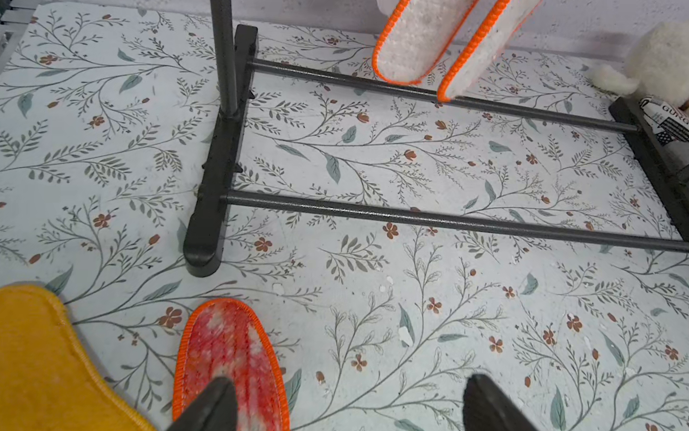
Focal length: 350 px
the yellow insole at (36, 390) vs the point at (430, 127) nearer camera: yellow insole at (36, 390)
range the yellow insole at (36, 390) to the red-speckled insole at (227, 345) (metres): 0.119
the point at (37, 125) to the point at (581, 273) straight line (metres): 0.570
direct distance the point at (516, 231)–the point at (255, 98) (metres): 0.328
the red-speckled insole at (227, 345) camera distance (metres): 0.276
measured depth of the point at (516, 231) (metres): 0.374
camera-to-point at (37, 125) distance (metres): 0.355
